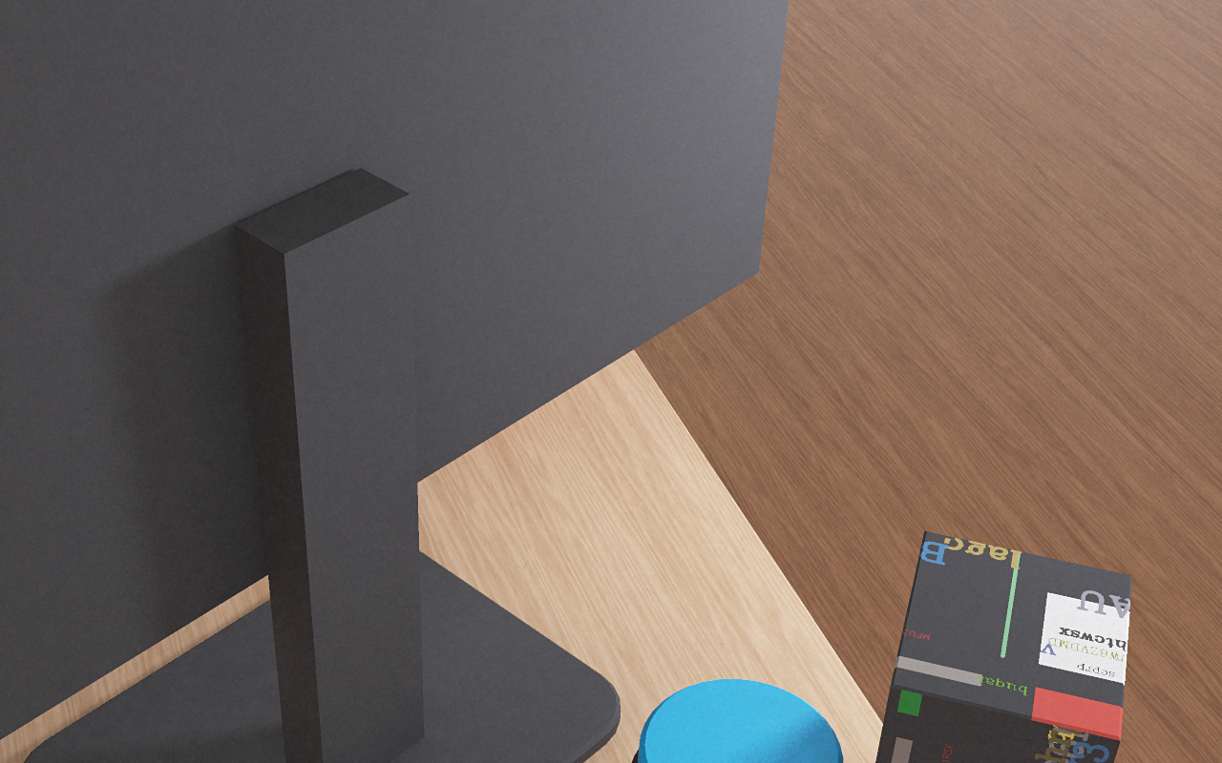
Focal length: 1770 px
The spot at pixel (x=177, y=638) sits 82 cm from the camera.
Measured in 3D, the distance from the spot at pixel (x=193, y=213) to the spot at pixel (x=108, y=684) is 31 cm.
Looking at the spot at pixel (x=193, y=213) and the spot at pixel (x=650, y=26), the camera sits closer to the spot at pixel (x=193, y=213).
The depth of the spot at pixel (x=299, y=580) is 66 cm.
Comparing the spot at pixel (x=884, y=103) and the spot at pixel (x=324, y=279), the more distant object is the spot at pixel (x=884, y=103).
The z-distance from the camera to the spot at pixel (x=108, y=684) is 79 cm.
